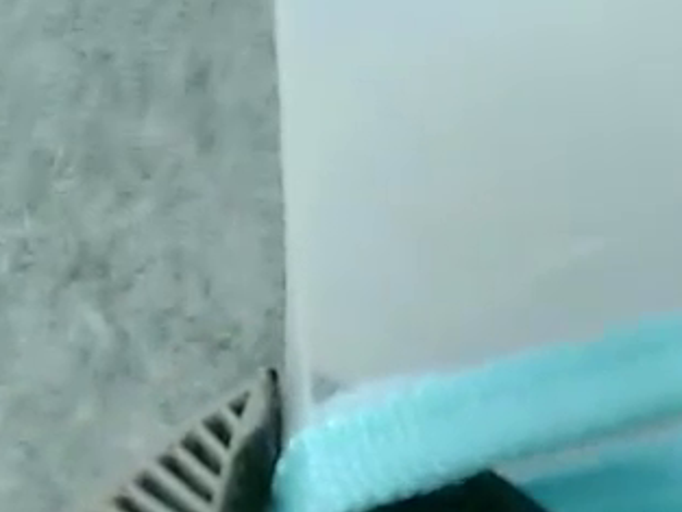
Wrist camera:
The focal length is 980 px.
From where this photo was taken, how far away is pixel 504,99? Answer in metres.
0.194 m

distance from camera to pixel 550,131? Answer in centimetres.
18.9 cm

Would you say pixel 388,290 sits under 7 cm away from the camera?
No

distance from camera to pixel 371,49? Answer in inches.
8.0 in

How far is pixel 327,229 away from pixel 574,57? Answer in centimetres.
6.3 cm

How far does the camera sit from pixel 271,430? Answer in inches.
4.8 in

